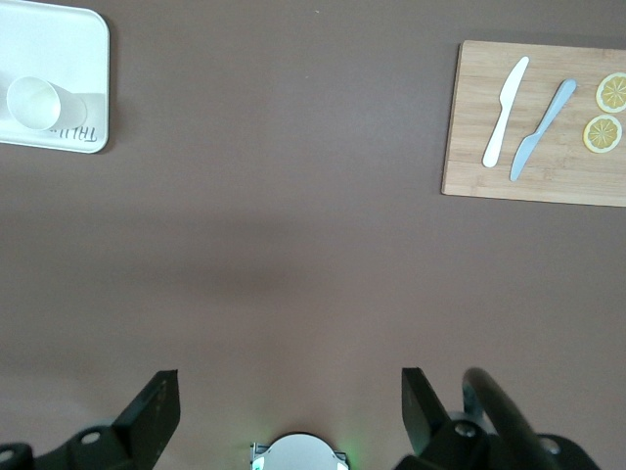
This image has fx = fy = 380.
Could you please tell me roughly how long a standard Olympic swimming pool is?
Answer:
50 metres
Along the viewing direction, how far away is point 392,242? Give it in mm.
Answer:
656 millimeters
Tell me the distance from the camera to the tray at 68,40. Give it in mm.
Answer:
597 millimeters
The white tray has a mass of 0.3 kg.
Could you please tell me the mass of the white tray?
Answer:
The white tray has a mass of 0.3 kg.
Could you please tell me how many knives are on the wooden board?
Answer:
Two knives
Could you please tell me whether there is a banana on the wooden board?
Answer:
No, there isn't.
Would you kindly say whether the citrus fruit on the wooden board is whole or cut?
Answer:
The citrus fruit is cut into round slices.
